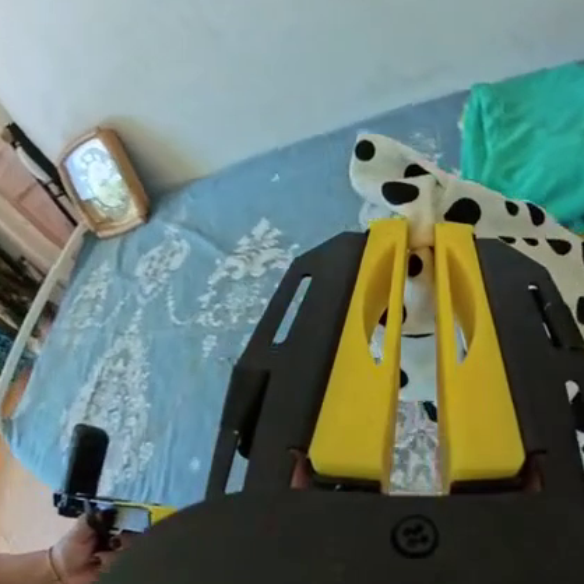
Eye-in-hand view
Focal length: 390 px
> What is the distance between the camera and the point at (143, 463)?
84.0 cm
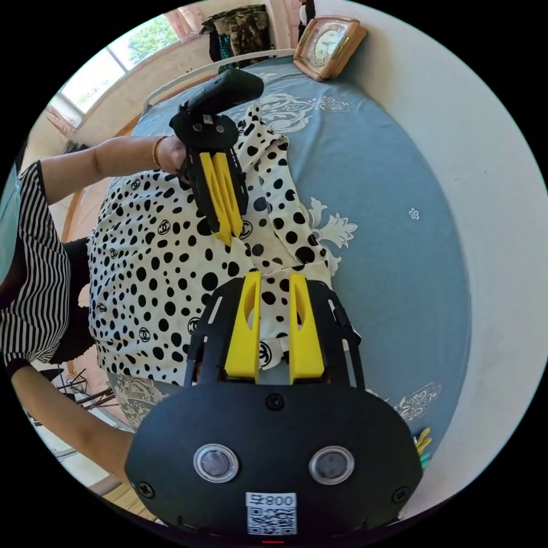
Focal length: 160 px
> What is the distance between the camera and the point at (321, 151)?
28.3 cm
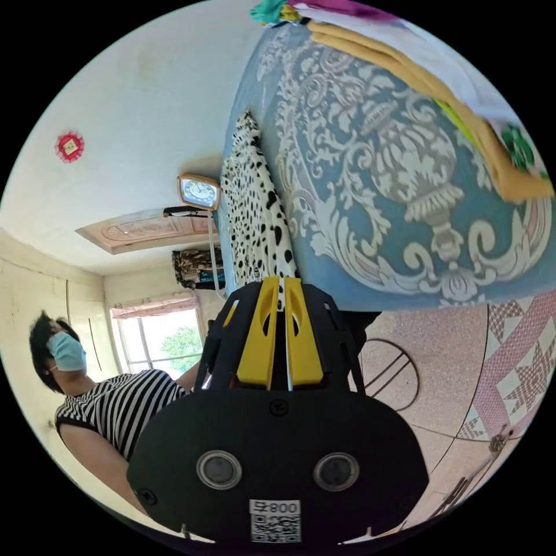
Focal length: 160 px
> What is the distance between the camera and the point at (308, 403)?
4.5 cm
